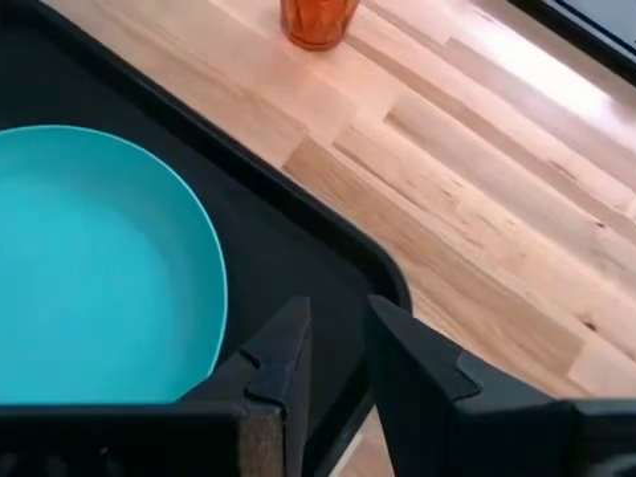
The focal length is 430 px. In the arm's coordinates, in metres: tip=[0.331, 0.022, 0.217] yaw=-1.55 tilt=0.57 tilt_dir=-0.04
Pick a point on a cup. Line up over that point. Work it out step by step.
Cup: pixel (317, 20)
Where the gripper would land: (303, 324)
Offset right in the image ≈ 0.010 m
Offset up in the image ≈ 0.241 m
Image right, in the arm's axes = (cos(yaw), sin(yaw)) = (cos(-1.55), sin(-1.55)) = (0.021, -1.000)
Image up, in the arm's axes = (-sin(yaw), cos(yaw)) = (1.000, 0.021)
Move = offset right × image right + offset up × image up = 0.010 × (0.021, -1.000) + 0.241 × (1.000, 0.021) = (0.241, -0.005) m
New position = tip + move = (0.331, 0.022) + (0.241, -0.005) = (0.572, 0.017) m
Length of the move = √(0.241² + (-0.005)²) = 0.241 m
Lined up already (within 0.02 m)? 0.241 ≥ 0.02, so no
